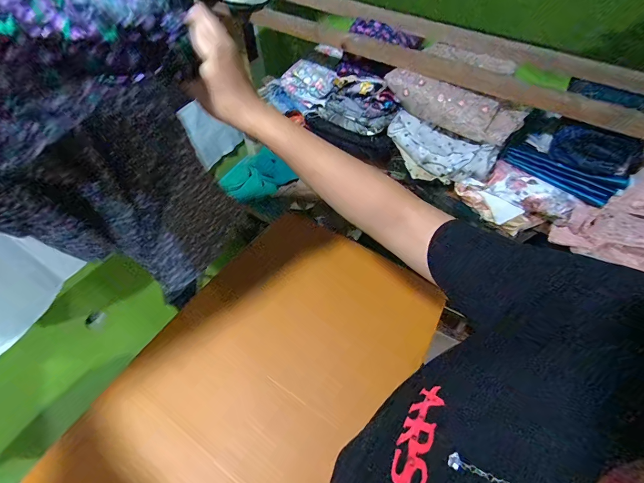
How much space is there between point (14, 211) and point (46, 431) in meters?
1.093

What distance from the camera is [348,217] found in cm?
39.8

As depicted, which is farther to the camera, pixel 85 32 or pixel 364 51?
pixel 364 51

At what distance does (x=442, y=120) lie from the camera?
596mm

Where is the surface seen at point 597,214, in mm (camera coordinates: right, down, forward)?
(462, -45, 551)

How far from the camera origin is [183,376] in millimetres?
625

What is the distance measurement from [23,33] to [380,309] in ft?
1.902

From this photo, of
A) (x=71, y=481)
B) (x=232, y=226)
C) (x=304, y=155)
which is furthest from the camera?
(x=232, y=226)

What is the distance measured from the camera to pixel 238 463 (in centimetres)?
55.1

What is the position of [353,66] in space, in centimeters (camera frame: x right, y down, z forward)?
(6.3, -35.4, 66.2)

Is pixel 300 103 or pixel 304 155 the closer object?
pixel 304 155

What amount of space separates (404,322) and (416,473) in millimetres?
394

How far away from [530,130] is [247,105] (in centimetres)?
51.1

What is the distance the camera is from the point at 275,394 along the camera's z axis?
0.619 metres

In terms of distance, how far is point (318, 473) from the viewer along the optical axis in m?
0.557

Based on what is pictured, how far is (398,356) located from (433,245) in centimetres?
35.9

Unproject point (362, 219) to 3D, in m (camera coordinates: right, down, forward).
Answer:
(0.048, -0.027, 0.389)

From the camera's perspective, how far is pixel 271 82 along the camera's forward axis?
803 millimetres

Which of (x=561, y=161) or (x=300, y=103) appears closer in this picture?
(x=561, y=161)

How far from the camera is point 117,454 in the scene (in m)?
0.557

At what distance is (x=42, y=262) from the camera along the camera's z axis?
2.593 ft

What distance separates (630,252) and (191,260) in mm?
825

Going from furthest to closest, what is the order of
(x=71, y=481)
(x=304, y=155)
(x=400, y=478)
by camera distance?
(x=71, y=481) > (x=304, y=155) > (x=400, y=478)
